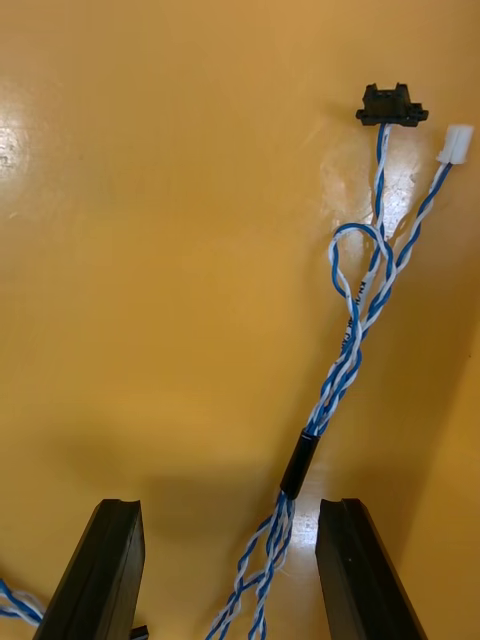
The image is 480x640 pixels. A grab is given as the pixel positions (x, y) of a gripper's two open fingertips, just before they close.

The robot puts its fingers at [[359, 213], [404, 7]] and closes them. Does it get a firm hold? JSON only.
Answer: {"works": true}

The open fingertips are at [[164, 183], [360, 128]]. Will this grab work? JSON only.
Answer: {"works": false, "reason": "finger_hits_object"}

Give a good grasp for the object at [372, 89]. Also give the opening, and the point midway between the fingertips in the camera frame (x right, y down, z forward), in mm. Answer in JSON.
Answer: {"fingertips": [[367, 177], [394, 50]], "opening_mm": 28, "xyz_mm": [35, -48, 92]}

